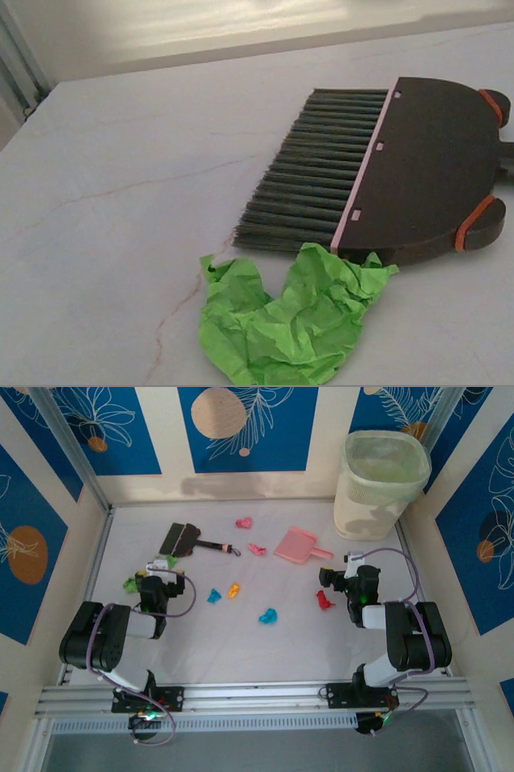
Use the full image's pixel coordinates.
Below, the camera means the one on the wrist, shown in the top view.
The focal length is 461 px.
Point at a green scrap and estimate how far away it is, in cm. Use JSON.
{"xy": [292, 317], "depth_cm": 17.5}
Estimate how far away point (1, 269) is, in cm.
25.3
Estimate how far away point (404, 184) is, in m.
0.217
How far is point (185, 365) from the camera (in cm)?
18.9
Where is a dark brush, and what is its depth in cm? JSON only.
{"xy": [403, 168], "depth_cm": 22.6}
